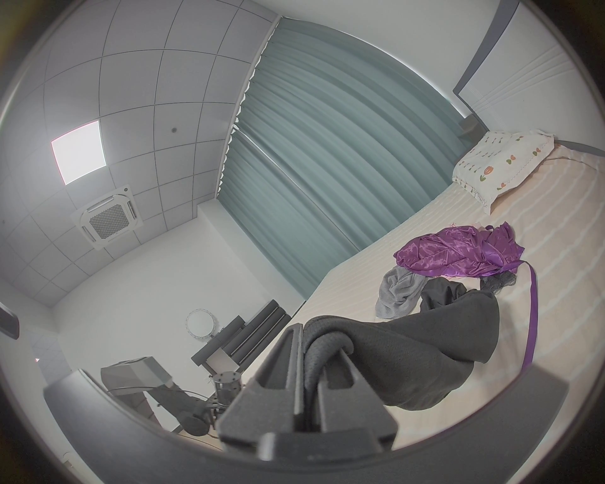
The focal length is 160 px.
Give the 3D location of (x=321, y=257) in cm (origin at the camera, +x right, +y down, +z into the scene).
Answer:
(28.0, 21.1, 232.1)

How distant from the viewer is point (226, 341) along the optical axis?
2109 millimetres

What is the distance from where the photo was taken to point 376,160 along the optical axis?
1.355 metres

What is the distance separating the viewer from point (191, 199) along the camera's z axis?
266.2 cm

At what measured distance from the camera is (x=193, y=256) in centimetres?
276.9

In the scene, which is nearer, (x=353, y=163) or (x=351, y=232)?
(x=353, y=163)

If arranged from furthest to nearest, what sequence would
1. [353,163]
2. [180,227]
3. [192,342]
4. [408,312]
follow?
[180,227] > [192,342] > [353,163] > [408,312]

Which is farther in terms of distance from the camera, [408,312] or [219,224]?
[219,224]

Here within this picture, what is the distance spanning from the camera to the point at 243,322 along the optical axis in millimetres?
2360

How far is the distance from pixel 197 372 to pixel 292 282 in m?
2.291

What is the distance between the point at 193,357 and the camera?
173.5 cm

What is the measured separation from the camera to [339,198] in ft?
5.752

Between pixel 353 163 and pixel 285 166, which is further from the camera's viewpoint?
pixel 285 166

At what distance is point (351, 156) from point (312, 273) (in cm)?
180.1

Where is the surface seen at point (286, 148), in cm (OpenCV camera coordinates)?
(-19.0, -113.3, 180.4)

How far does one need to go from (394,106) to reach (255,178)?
6.537 ft

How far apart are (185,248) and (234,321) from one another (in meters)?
1.707

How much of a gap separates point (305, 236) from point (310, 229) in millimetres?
166

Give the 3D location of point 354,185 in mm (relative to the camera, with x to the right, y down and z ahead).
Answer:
(542, -590, 1596)

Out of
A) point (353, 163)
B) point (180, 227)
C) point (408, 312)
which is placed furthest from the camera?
point (180, 227)

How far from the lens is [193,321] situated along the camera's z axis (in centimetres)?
225.2

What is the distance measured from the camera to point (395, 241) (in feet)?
3.328

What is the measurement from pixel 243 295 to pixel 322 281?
1.804m
